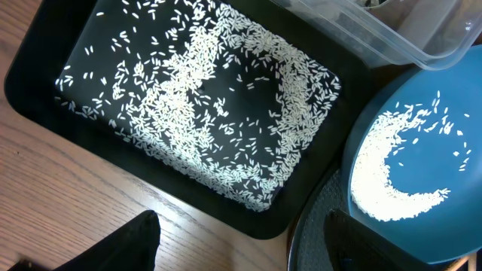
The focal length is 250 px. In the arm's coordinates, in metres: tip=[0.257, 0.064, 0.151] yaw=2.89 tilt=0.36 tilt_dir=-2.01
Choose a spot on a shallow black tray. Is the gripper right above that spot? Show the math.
Shallow black tray: pixel (62, 15)
Going straight down, the gripper lands at: (231, 152)
Error right in the image ≈ -0.149 m
Error up in the image ≈ 0.124 m
Image right, in the arm's axes = (cos(yaw), sin(yaw)) = (cos(2.89), sin(2.89)) = (-0.969, 0.249)
Image up, in the arm's axes = (-sin(yaw), cos(yaw)) = (-0.249, -0.969)
Move = error right * image right + error up * image up = -0.149 * (-0.969, 0.249) + 0.124 * (-0.249, -0.969) = (0.114, -0.157) m
Target = tip + move = (0.257, 0.064) + (0.114, -0.157) = (0.371, -0.093) m
Length of the move = sqrt(0.114^2 + (-0.157)^2) = 0.194 m
Lined up (within 0.02 m)? 0.194 >= 0.02, so no
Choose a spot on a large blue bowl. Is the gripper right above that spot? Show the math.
Large blue bowl: pixel (439, 235)
Going straight down, the gripper lands at: (231, 152)
Error right in the image ≈ 0.230 m
Error up in the image ≈ -0.093 m
Image right, in the arm's axes = (cos(yaw), sin(yaw)) = (cos(2.89), sin(2.89)) = (-0.969, 0.249)
Image up, in the arm's axes = (-sin(yaw), cos(yaw)) = (-0.249, -0.969)
Move = error right * image right + error up * image up = 0.230 * (-0.969, 0.249) + (-0.093) * (-0.249, -0.969) = (-0.200, 0.147) m
Target = tip + move = (0.257, 0.064) + (-0.200, 0.147) = (0.057, 0.211) m
Length of the move = sqrt((-0.200)^2 + 0.147^2) = 0.248 m
Lined up (within 0.02 m)? 0.248 >= 0.02, so no
